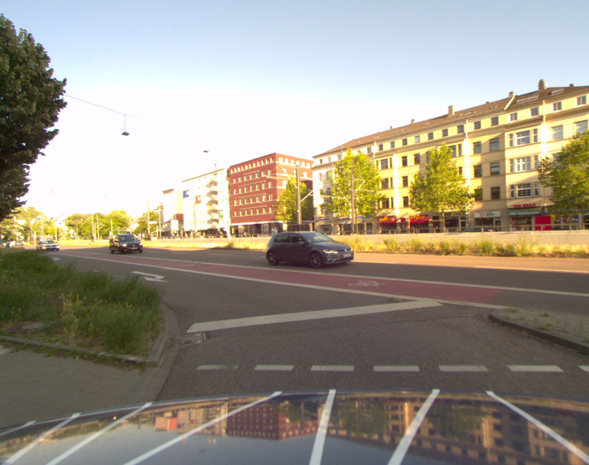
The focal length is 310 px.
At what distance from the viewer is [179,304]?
8031mm

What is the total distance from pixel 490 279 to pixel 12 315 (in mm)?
10806

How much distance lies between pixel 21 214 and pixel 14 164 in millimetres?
15590

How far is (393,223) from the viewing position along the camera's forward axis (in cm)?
5690

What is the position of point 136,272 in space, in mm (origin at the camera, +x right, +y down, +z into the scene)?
(-7174, 1897, 15382)

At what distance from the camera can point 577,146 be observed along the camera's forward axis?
2764 centimetres

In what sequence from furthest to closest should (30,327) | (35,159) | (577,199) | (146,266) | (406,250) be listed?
(577,199)
(146,266)
(406,250)
(35,159)
(30,327)

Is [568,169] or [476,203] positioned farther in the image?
[476,203]

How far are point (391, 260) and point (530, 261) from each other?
538 cm

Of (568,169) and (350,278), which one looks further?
(568,169)

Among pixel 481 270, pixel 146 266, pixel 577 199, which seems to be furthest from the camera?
pixel 577 199

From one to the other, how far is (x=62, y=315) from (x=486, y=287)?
9168mm

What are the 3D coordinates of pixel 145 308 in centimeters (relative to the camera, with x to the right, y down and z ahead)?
(-283, 150, 642)

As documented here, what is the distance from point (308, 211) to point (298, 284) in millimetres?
49818

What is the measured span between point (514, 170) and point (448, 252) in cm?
3381

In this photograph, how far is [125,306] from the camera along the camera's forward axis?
750 centimetres

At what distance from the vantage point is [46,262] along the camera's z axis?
1602 centimetres

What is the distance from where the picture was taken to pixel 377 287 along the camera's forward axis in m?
8.03

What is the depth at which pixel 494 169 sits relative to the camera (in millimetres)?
44606

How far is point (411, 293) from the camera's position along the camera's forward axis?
278 inches

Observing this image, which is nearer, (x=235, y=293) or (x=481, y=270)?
(x=235, y=293)

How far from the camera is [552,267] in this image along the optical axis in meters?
8.95

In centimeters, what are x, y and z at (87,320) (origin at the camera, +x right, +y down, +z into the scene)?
(-374, 163, 618)
